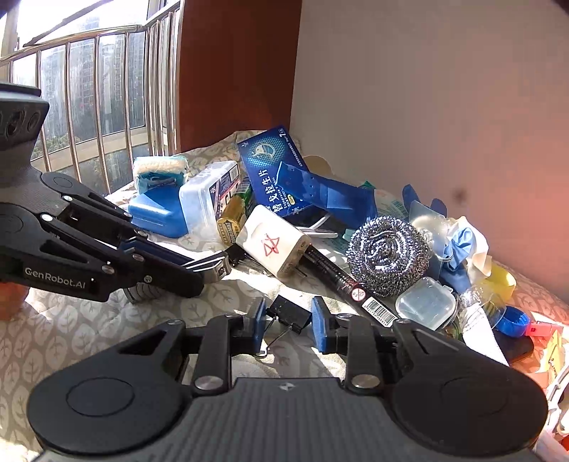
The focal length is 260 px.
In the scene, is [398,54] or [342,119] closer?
[398,54]

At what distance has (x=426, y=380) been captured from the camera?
0.175ft

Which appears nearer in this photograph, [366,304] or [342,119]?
[366,304]

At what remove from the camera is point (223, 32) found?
0.250 metres

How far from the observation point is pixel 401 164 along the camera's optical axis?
325 mm

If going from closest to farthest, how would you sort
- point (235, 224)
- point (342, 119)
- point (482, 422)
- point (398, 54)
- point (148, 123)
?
point (482, 422) → point (235, 224) → point (398, 54) → point (342, 119) → point (148, 123)

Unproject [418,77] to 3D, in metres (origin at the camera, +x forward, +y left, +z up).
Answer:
(0.260, -0.166, 0.212)

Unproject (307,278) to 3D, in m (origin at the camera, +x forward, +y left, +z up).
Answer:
(0.195, -0.015, -0.026)

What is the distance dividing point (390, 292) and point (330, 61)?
35.3cm

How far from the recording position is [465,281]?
150 mm

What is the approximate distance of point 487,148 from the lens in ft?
0.767

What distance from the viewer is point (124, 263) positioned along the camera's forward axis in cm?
13.0

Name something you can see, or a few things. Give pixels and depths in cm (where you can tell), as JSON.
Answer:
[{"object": "black marker", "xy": [341, 281], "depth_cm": 17.8}, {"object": "steel scourer", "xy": [388, 259], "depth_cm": 17.4}, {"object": "black binder clip", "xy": [288, 315], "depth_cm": 14.9}, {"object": "blue case", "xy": [157, 213], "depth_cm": 24.3}, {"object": "battery", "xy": [231, 220], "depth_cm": 22.4}, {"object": "small clear case", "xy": [425, 302]}]

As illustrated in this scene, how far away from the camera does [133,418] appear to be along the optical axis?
0.130 feet

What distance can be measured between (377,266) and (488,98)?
25.4cm

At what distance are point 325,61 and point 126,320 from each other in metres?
0.419

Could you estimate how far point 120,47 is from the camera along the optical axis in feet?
2.547

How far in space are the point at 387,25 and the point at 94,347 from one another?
0.456m
